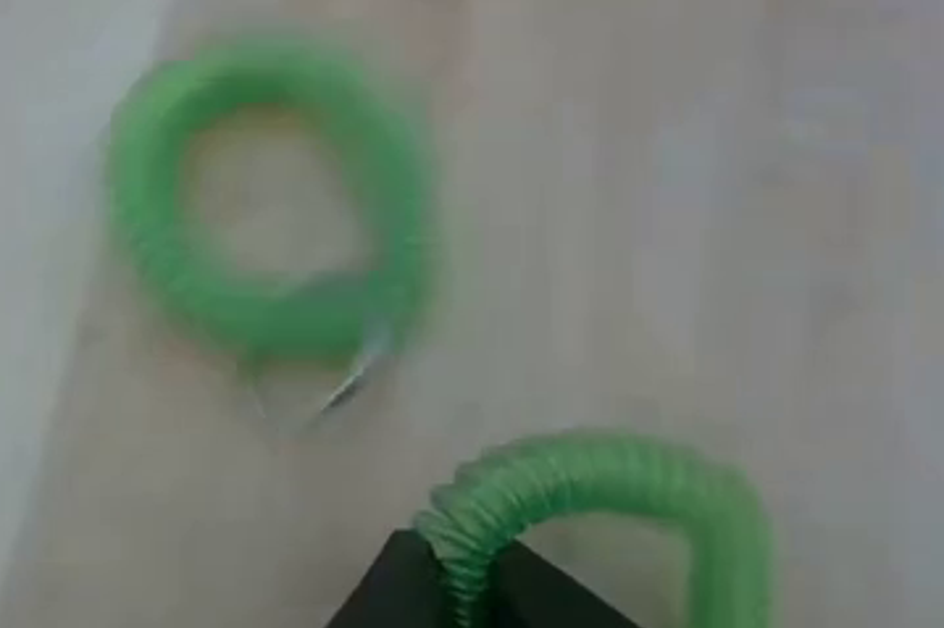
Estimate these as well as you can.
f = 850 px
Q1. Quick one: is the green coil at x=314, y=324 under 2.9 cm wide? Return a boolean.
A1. false

